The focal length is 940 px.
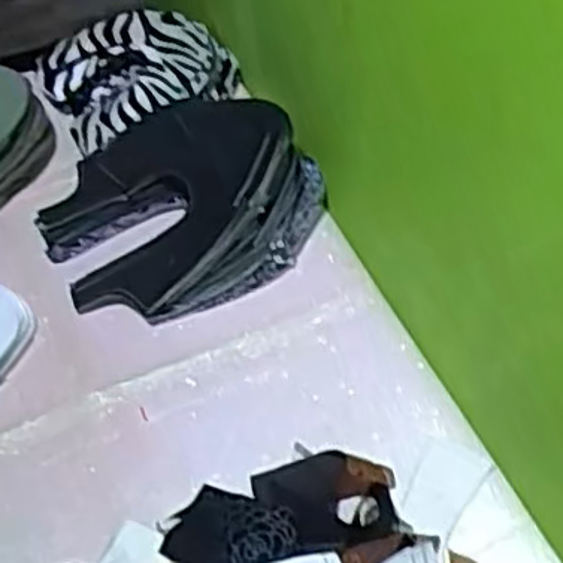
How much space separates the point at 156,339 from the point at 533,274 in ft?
1.179

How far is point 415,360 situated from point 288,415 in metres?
0.120

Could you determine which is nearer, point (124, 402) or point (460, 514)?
point (460, 514)

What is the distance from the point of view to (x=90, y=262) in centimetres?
87.7

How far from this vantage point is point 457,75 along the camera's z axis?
67.4 centimetres

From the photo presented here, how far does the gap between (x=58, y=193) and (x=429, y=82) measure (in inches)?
15.84

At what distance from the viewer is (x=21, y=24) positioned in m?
1.202

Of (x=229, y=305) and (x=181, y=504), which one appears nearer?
(x=181, y=504)

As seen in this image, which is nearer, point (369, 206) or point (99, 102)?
point (369, 206)

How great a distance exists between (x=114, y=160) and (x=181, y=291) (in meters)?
0.175

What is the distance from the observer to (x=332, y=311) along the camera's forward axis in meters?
0.846

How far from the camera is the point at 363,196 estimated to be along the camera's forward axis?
0.846 meters

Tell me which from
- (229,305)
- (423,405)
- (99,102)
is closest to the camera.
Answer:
(423,405)

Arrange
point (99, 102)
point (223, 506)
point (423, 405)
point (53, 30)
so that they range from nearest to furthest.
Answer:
point (223, 506) → point (423, 405) → point (99, 102) → point (53, 30)

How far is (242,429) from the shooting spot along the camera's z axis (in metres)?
0.771

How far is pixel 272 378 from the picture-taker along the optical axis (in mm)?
810

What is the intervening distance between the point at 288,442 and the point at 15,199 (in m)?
0.401

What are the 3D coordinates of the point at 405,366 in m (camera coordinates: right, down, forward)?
(0.106, 0.073, 0.797)

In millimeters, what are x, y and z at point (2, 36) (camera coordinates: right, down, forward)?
(-345, -302, 1189)

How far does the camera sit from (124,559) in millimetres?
688

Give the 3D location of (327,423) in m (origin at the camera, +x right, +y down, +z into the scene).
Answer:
(0.038, 0.117, 0.768)

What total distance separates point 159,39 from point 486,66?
18.58 inches

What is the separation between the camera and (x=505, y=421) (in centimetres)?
70.5
